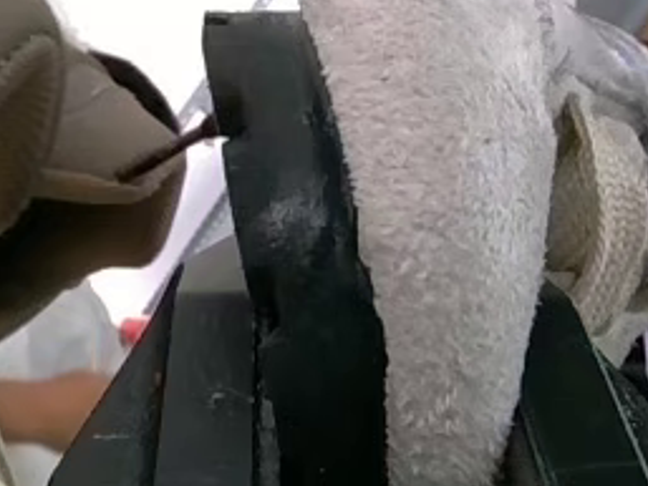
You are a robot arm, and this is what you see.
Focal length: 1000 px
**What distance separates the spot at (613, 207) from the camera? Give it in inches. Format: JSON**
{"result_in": 4.0}

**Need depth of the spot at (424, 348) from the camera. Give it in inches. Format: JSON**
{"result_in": 2.6}

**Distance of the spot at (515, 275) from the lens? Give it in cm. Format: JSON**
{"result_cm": 7.0}

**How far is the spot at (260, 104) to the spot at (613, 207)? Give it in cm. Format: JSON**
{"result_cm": 4.3}

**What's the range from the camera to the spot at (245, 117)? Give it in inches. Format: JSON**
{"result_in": 3.0}

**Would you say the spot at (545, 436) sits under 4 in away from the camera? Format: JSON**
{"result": true}

